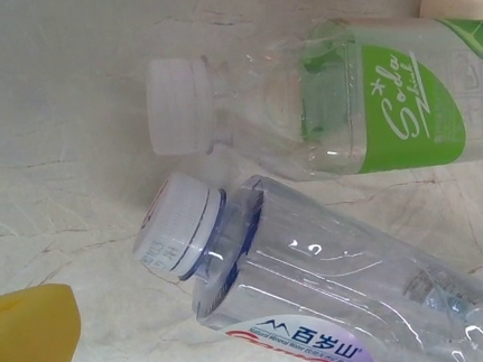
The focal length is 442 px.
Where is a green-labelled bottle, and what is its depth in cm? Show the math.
Location: (412, 100)
Opposite edges: (348, 20), (366, 172)
Span in pixels = sqrt((366 - 348)^2 + (172 - 20)^2) = 153 px
Physical span: about 5.1 cm
Distance = focal length * physical span / span in pixels = 442 * 5.1 / 153 = 14.7 cm
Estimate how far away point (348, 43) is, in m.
0.141
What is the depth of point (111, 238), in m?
0.167
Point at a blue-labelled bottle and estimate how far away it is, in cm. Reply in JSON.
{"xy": [323, 308], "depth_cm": 14.1}
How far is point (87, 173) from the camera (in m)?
0.164
